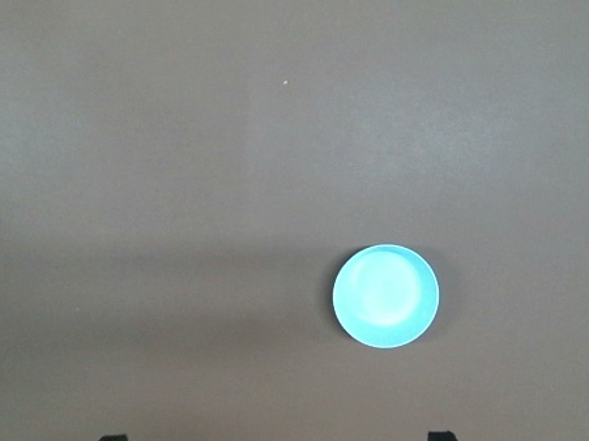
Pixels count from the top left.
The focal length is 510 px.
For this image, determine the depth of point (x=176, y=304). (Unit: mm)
633 millimetres
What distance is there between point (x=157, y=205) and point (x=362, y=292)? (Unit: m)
0.272 metres
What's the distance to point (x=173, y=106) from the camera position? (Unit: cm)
61.9 centimetres
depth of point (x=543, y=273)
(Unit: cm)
59.8 centimetres
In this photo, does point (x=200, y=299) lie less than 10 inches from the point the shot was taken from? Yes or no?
no
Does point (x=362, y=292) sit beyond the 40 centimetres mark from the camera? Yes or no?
yes
